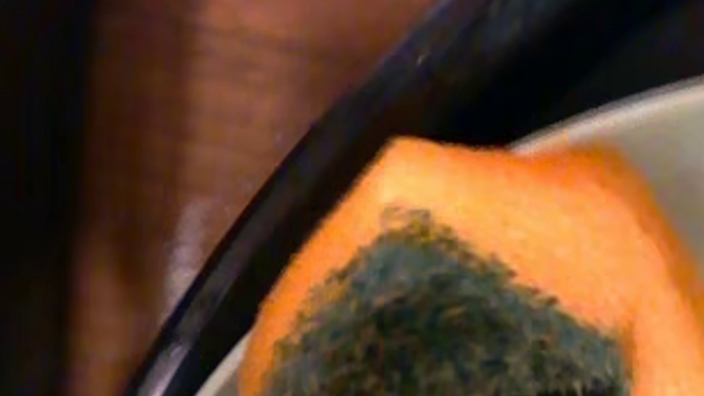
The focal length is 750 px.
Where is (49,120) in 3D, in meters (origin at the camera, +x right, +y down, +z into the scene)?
(-0.043, -0.011, 0.103)

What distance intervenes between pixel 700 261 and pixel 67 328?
8.8cm

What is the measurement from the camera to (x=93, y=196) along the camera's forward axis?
0.340ft

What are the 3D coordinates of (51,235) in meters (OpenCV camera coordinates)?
(-0.043, 0.005, 0.105)

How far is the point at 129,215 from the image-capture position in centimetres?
10.3

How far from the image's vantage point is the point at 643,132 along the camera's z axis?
0.094 metres

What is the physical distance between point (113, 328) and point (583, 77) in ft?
0.240

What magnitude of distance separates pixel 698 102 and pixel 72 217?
8.4 centimetres

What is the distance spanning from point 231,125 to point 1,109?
0.034m

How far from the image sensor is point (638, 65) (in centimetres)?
9.6

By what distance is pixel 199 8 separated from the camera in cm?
9.8

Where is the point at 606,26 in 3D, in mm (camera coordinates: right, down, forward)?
(32, -22, 95)

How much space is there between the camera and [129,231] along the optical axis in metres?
0.104

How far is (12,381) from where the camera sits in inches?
4.31

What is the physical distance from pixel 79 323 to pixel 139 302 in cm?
1.0

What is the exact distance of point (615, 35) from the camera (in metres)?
0.095

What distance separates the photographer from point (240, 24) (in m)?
0.097
